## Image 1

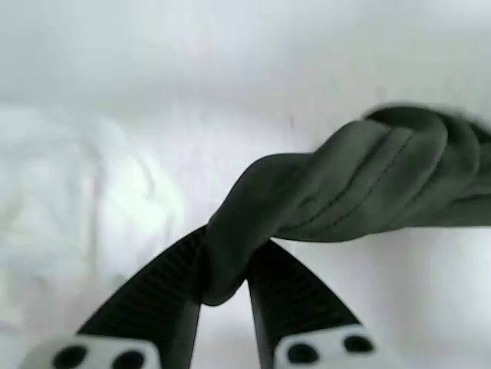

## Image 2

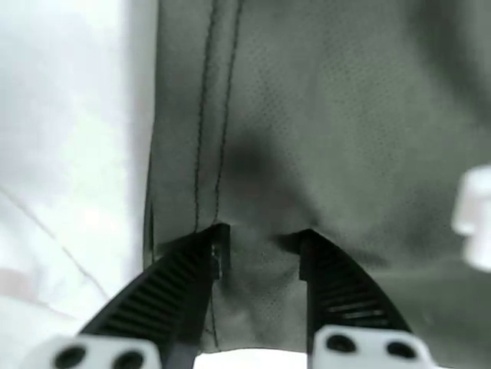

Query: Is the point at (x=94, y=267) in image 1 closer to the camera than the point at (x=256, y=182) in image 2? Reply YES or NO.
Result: NO
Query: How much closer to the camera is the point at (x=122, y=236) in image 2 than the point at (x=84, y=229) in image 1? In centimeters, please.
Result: 13.5 cm
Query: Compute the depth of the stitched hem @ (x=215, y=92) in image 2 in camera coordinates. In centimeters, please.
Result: 9.7 cm
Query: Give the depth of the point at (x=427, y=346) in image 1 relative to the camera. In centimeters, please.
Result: 27.7 cm
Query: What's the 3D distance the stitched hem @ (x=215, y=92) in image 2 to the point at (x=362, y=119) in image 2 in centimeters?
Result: 4.3 cm
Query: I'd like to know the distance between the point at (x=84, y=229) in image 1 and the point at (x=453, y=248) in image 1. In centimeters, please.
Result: 27.8 cm
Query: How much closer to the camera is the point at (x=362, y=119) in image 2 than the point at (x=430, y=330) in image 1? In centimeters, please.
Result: 17.4 cm
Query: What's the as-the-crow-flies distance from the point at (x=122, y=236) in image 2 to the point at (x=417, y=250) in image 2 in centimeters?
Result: 10.9 cm
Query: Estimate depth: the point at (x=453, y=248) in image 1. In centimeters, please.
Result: 25.9 cm
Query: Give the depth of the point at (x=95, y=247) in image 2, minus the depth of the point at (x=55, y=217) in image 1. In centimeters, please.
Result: -13.2 cm
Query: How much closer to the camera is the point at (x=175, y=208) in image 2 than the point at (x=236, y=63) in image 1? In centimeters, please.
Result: 13.1 cm
